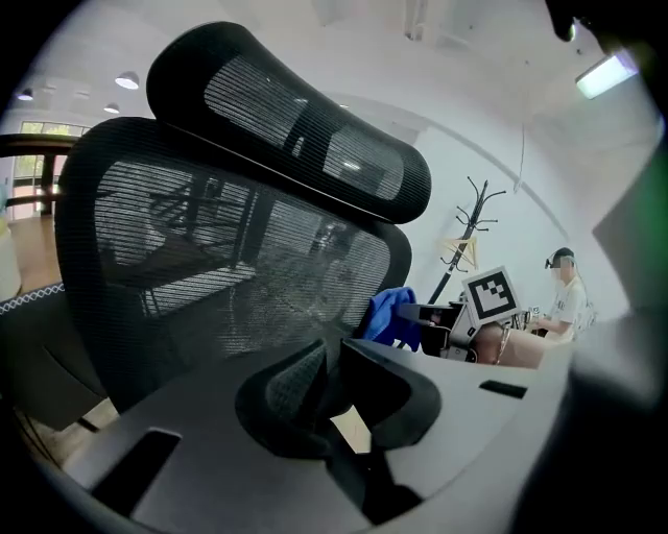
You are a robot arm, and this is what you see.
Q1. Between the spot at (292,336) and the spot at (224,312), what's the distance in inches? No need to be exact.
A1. 4

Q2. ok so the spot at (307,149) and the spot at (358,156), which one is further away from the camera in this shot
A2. spot at (358,156)

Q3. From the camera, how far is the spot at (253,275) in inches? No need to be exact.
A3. 7

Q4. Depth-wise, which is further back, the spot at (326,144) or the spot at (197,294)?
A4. spot at (326,144)

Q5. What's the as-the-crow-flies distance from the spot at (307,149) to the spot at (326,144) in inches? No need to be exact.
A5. 1

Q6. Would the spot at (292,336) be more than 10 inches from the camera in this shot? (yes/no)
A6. no

